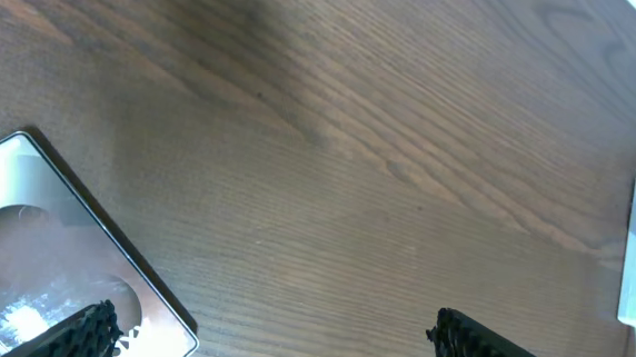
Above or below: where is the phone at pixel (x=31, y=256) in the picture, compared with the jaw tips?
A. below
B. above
B

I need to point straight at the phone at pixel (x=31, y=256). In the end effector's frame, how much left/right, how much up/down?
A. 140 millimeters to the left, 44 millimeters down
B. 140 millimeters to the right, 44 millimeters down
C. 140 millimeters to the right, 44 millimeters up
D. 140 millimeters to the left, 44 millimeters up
A

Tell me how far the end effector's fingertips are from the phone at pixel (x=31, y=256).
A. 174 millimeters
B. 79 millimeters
A

